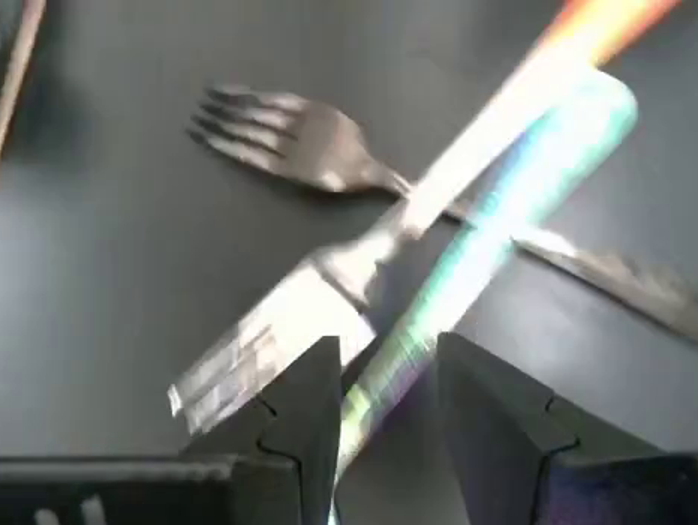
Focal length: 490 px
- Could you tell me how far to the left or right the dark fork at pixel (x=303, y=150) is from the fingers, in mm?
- 22 millimeters left.
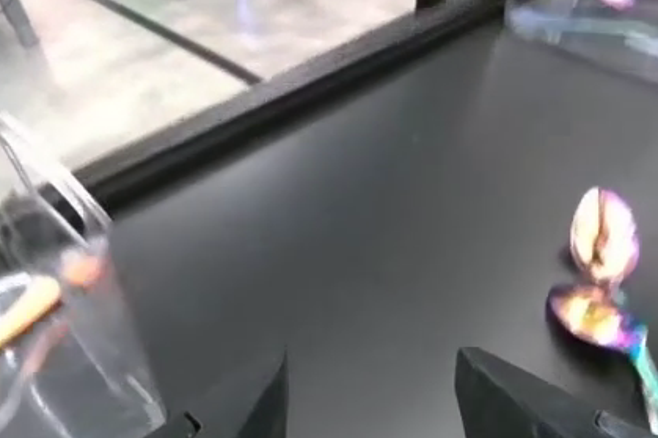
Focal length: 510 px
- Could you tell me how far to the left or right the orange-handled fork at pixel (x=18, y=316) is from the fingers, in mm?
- 164 millimeters left.
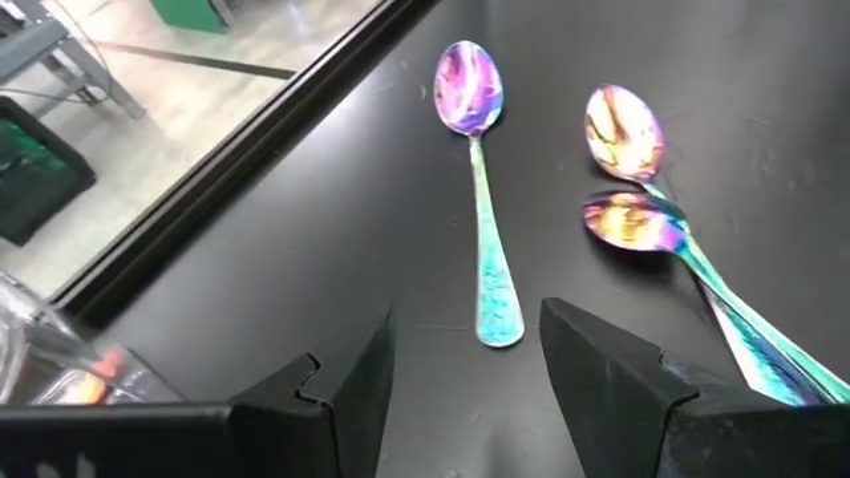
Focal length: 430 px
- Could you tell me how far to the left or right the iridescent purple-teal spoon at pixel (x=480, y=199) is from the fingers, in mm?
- 17 millimeters right.
